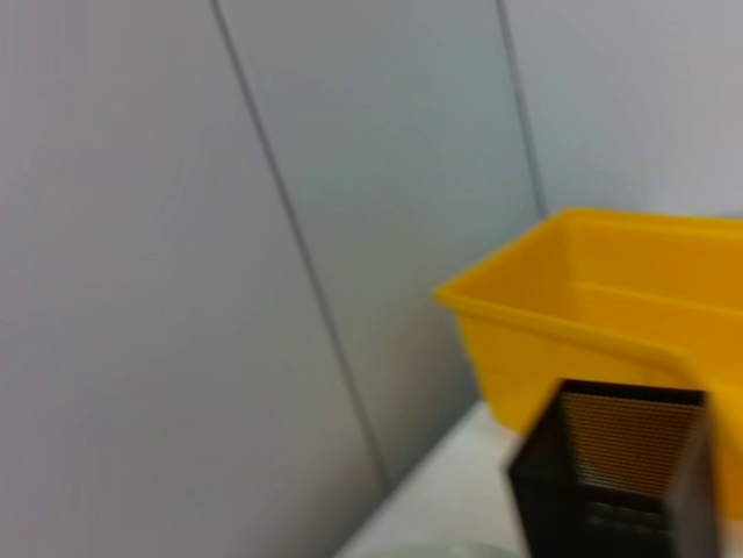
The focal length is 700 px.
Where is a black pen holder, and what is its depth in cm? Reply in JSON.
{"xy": [615, 477], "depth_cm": 36.8}
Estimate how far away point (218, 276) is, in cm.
40.8
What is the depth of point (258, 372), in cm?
43.3
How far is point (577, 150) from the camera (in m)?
0.756
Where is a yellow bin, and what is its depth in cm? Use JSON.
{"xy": [604, 337], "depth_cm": 37.0}
